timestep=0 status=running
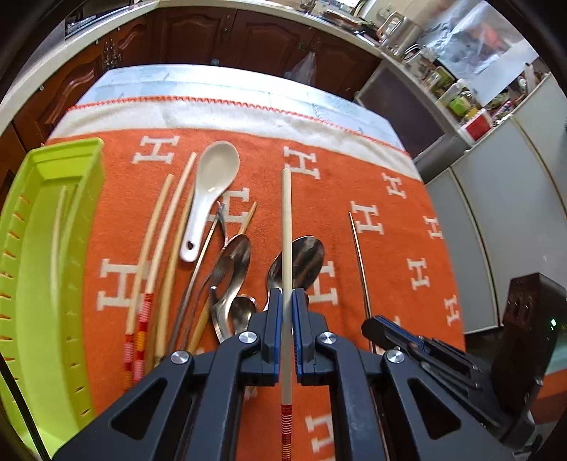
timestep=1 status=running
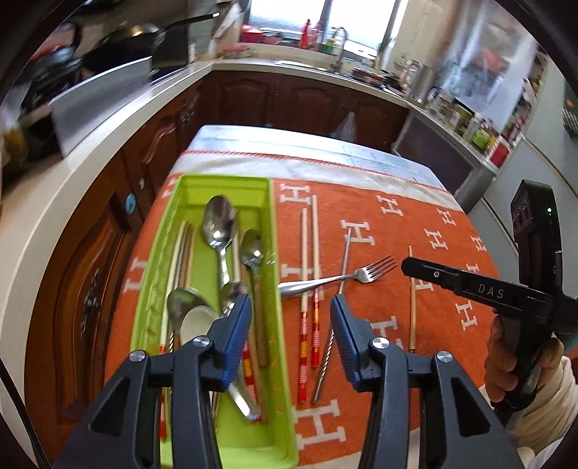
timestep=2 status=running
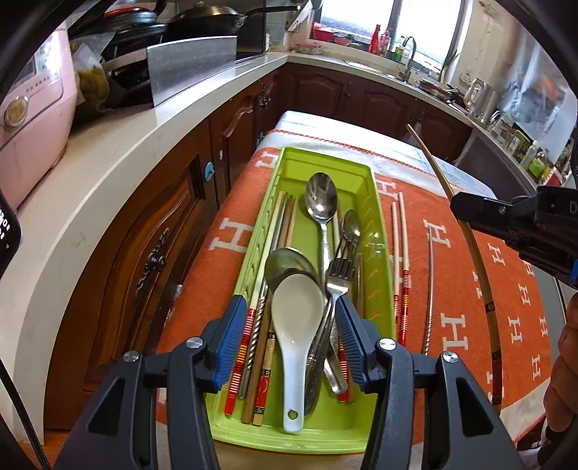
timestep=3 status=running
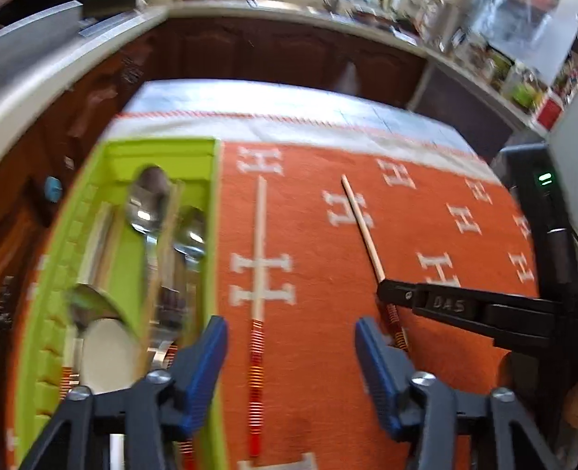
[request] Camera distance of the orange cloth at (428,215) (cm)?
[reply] 30.6
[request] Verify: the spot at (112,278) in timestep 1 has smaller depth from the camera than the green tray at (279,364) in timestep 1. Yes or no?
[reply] no
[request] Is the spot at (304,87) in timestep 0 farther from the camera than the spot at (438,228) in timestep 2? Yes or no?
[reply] yes
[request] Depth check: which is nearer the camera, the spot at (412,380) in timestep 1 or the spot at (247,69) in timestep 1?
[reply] spot at (412,380) in timestep 1
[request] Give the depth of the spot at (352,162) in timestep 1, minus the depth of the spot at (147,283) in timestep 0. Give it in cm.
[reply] 29.8
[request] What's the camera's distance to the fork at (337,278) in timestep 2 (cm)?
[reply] 19.1
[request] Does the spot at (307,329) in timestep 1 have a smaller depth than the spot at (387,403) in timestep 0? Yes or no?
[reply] no
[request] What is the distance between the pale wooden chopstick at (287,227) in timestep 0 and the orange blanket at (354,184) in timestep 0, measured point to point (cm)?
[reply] 19.1
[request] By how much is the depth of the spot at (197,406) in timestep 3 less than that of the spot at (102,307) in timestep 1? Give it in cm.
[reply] 17.7
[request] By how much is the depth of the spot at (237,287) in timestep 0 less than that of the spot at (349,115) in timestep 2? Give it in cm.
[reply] 80.8
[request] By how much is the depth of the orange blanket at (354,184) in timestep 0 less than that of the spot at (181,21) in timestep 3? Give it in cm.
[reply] 49.4
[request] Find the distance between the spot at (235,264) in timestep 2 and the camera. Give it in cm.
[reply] 20.4
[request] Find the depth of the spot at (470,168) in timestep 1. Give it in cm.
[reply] 64.4
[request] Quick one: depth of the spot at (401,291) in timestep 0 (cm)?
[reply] 23.8
